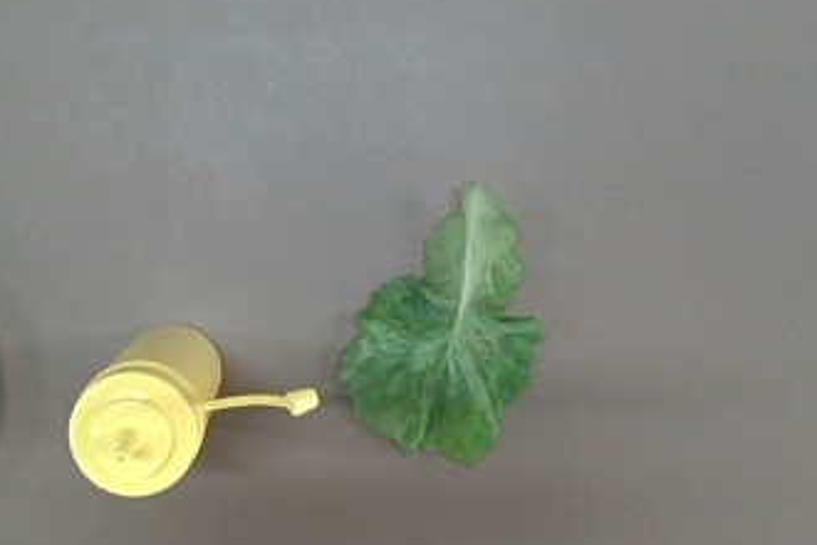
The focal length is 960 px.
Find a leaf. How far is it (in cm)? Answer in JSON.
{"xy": [436, 362], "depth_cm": 59.5}
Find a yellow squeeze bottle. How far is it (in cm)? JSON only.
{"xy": [139, 419], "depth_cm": 44.3}
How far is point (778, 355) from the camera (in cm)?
60.9
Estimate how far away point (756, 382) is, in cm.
61.1
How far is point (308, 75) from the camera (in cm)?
59.0
